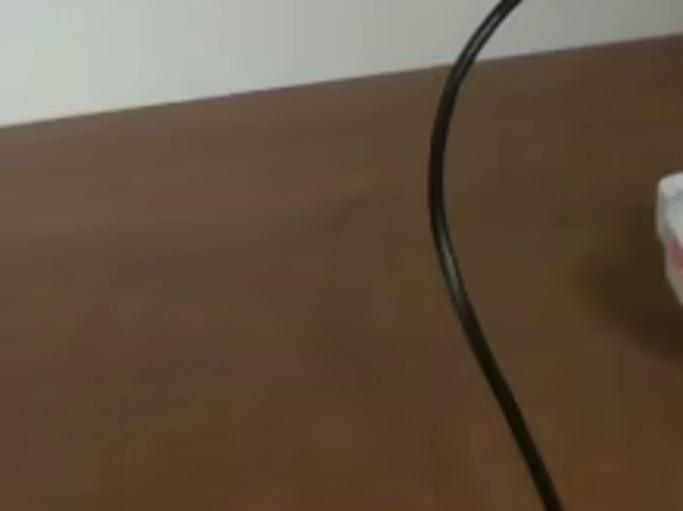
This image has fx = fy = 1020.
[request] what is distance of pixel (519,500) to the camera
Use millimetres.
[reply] Approx. 327 mm
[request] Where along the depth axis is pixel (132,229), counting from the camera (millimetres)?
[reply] Approx. 494 mm
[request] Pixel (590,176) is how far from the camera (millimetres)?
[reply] Approx. 489 mm
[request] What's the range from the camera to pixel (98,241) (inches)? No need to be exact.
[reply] Approx. 19 in
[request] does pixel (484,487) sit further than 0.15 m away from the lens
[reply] Yes
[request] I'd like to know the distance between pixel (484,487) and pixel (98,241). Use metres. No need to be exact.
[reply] Approx. 0.24 m
